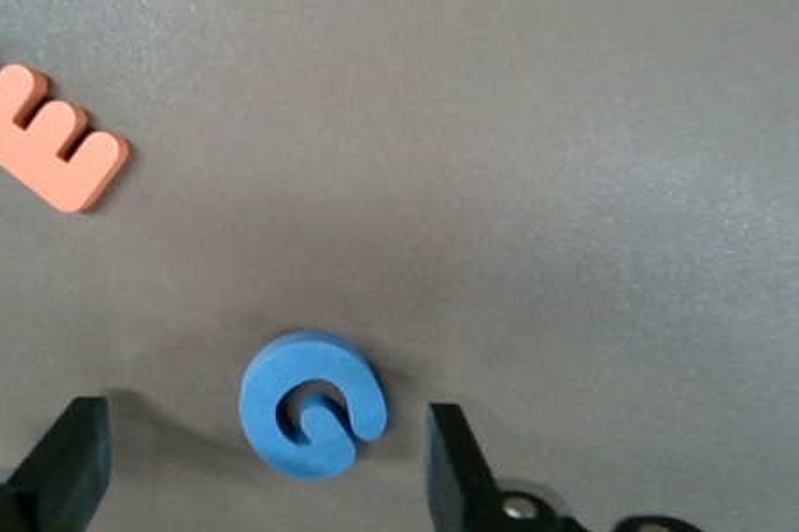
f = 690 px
**Question:** In this image, is the orange letter at pixel <48, 136> less than 0.2 meters from the tips of the fingers?
**Answer:** Yes.

**Question:** Is the separation between the round blue letter at pixel <313, 405> and the tool tip below 0.009 meters?
**Answer:** No.

